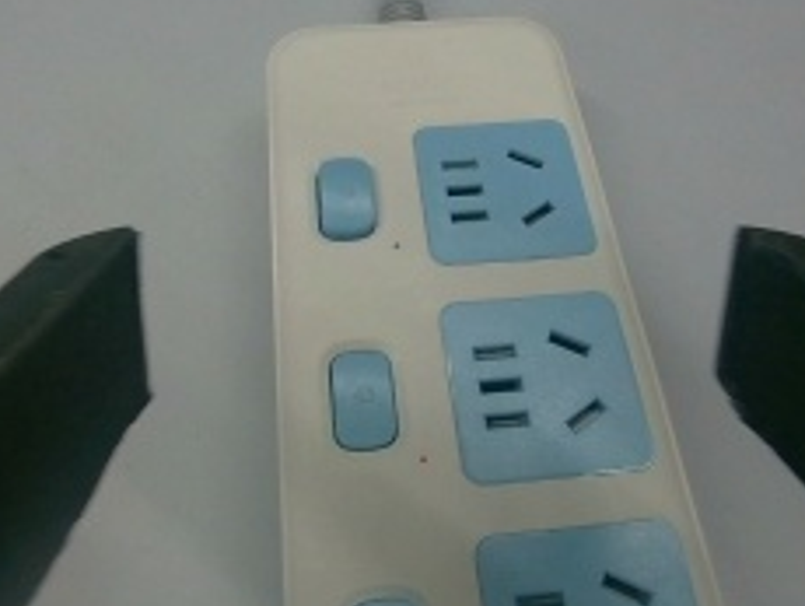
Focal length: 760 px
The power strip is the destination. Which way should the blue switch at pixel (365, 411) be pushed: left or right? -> Right
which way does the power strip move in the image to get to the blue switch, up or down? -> Up
